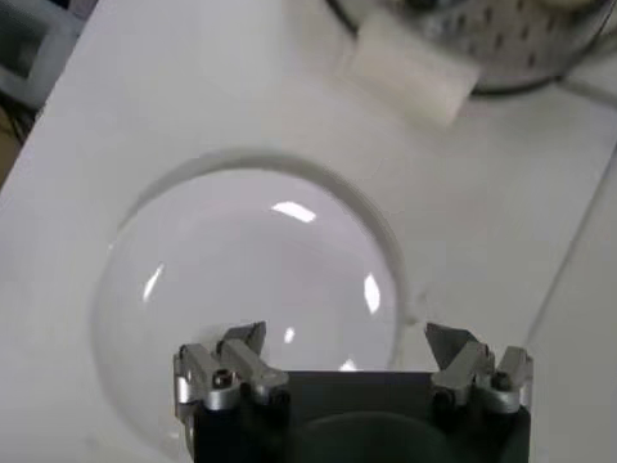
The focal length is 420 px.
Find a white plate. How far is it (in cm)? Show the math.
Position in the image: (247, 248)
Opposite edges: (95, 355), (373, 238)
Apparent size = sqrt((373 - 95)^2 + (355 - 238)^2) = 302 px
True size: about 30.3 cm
Depth = focal length * true size / apparent size = 420 * 30.3 / 302 = 42.1 cm
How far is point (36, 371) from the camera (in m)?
0.42
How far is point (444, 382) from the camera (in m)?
0.15
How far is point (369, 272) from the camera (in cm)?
45.7
